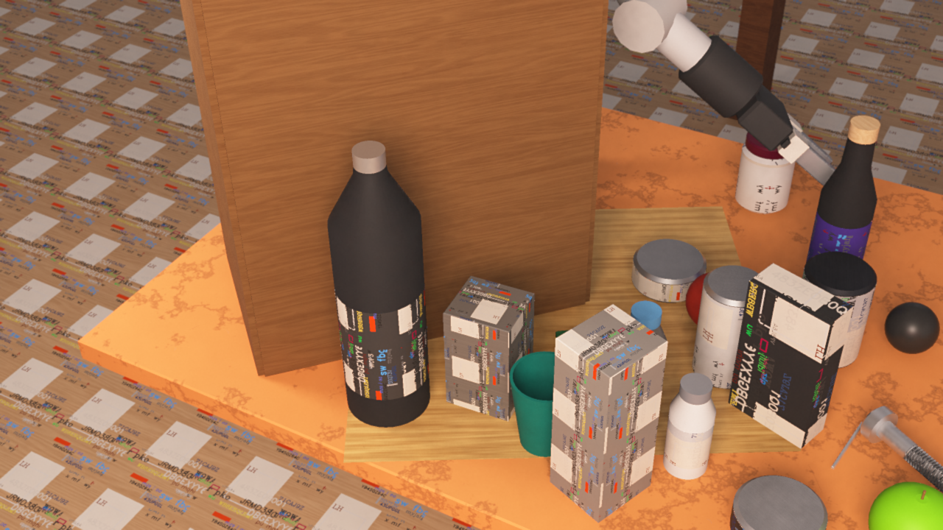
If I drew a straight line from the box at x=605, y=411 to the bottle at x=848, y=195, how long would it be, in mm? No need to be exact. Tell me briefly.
~424 millimetres
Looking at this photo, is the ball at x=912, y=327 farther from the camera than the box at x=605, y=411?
Yes
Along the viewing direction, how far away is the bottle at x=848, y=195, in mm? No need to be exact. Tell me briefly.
Its depth is about 1251 millimetres.
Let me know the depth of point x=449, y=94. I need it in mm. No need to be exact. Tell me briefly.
1126 millimetres or so.
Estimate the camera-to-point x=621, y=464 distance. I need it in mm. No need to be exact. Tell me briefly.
Its depth is about 1075 millimetres.
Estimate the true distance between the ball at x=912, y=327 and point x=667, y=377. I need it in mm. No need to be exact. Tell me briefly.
Straight line: 265 millimetres.
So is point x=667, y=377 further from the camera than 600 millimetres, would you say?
Yes
